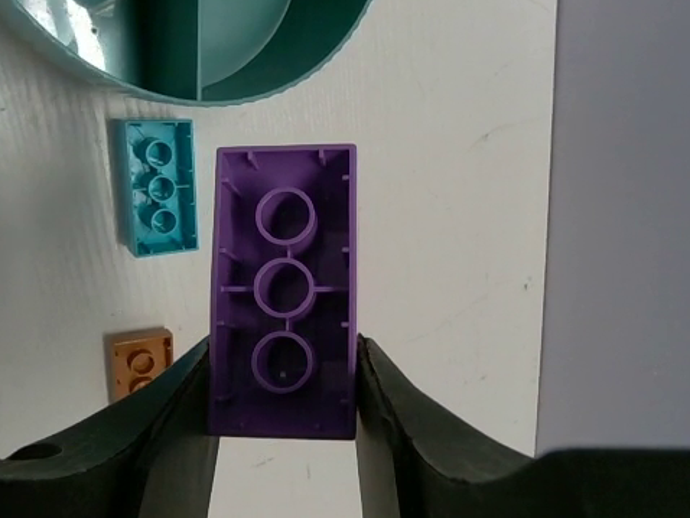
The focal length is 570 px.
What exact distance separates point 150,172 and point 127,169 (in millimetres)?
11

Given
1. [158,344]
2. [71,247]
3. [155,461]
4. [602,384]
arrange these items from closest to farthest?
[155,461] < [71,247] < [158,344] < [602,384]

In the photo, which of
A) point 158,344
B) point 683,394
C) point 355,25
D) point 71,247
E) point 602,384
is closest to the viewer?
point 355,25

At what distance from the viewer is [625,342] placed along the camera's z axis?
0.431 meters

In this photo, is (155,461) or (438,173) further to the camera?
(438,173)

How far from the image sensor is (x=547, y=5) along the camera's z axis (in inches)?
15.66

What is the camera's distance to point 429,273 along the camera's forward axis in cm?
40.4

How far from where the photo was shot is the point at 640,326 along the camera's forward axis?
0.418 m

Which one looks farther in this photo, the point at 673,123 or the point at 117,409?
the point at 673,123

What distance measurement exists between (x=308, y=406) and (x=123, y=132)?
187 millimetres

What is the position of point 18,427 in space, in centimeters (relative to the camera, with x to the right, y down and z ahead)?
(-16.7, 8.6, 27.5)

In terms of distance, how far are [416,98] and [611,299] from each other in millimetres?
215

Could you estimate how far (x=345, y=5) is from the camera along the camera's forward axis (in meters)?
0.219

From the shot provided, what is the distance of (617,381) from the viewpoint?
1.467 ft

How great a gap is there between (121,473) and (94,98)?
236mm

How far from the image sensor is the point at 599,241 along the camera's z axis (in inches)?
16.84

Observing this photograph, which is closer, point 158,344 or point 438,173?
point 158,344

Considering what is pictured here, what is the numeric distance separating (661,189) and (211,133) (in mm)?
290

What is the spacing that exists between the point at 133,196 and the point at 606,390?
389 mm

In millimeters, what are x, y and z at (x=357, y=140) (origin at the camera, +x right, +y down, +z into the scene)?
(7, -70, 342)

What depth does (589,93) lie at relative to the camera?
1.327ft

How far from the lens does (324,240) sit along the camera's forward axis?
12.6 centimetres

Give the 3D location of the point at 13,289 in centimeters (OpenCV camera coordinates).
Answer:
(-15.7, 1.4, 25.8)
